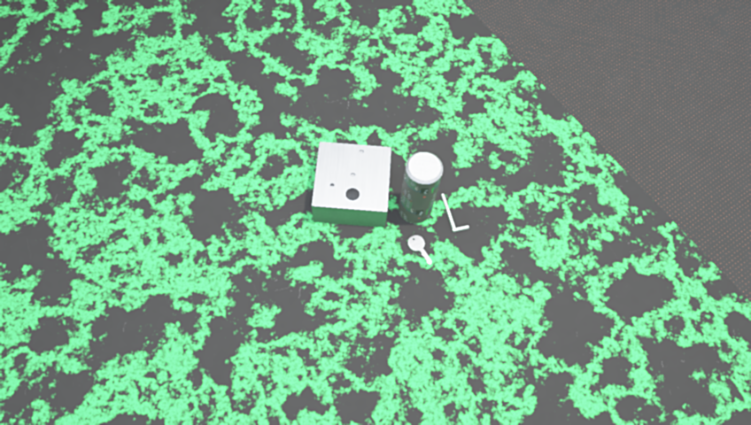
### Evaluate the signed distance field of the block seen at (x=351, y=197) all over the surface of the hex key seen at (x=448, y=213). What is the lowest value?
0.087 m

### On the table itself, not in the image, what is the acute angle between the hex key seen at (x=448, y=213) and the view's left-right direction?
76 degrees

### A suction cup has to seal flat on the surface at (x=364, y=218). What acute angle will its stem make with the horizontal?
0 degrees

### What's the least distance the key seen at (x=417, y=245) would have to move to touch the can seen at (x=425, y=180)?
0.021 m

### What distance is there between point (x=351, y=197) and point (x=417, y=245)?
0.128 m

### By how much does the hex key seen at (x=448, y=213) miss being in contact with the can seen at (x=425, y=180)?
0.022 m

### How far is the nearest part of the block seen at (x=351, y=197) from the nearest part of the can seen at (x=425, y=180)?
0.020 m

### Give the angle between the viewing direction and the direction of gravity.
27 degrees

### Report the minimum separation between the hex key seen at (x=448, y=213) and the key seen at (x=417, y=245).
0.051 m

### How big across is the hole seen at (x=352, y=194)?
0.023 m

